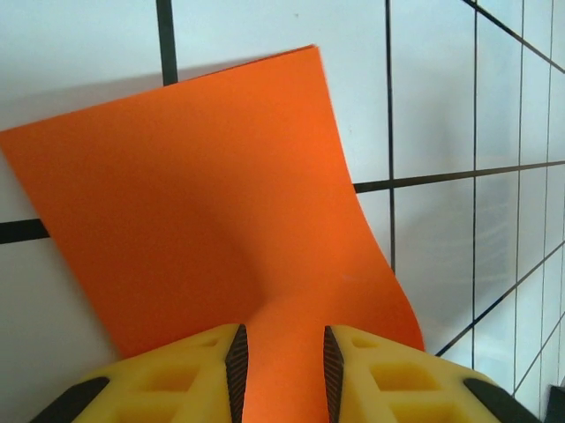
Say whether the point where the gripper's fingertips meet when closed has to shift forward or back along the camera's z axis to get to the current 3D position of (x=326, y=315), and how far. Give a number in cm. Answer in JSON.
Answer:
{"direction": "forward", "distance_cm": 3.3}

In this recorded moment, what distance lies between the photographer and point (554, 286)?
1.341 ft

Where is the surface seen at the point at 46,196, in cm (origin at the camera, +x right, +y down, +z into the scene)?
(-4.6, -0.3, 6.8)

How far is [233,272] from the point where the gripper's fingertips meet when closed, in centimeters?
2.3

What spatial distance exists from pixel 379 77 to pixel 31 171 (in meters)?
0.127

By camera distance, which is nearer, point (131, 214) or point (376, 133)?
point (131, 214)

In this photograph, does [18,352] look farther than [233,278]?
No

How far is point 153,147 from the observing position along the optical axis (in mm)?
81

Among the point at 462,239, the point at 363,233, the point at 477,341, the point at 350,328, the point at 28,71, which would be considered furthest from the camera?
the point at 477,341

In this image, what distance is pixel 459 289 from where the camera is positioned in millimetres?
213

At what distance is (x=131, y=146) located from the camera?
0.256 feet

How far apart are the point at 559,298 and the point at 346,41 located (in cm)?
47.1

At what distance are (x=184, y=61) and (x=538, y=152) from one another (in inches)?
14.11

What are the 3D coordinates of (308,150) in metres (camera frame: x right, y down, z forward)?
(0.009, -0.021, 0.117)

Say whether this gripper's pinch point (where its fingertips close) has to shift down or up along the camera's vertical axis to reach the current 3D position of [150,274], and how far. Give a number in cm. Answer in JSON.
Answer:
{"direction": "up", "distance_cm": 2.0}

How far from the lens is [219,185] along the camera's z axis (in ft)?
0.308

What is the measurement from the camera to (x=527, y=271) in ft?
1.055

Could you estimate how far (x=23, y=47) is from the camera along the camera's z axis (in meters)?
0.065

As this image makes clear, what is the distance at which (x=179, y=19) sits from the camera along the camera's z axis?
0.279 ft

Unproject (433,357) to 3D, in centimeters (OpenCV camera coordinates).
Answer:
(3.2, 3.0, 7.3)

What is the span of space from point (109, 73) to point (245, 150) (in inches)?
1.52

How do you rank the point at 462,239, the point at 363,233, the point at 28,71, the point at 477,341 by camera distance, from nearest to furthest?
1. the point at 28,71
2. the point at 363,233
3. the point at 462,239
4. the point at 477,341

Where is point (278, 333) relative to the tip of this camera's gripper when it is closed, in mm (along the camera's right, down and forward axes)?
(-2, 4, 17)

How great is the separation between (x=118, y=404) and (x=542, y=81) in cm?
41.3

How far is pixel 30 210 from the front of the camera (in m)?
0.067

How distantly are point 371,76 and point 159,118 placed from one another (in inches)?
3.66

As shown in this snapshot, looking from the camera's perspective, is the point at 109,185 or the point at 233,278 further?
the point at 233,278
